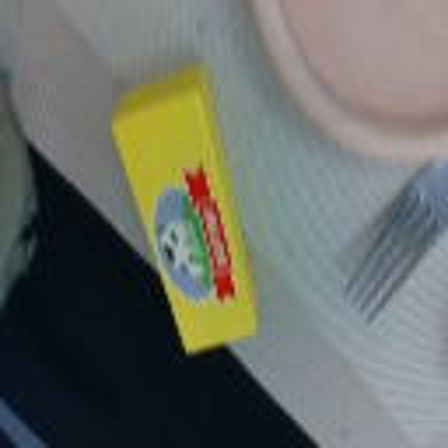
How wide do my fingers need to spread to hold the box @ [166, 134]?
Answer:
1.5 in
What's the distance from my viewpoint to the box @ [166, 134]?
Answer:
6.3 in
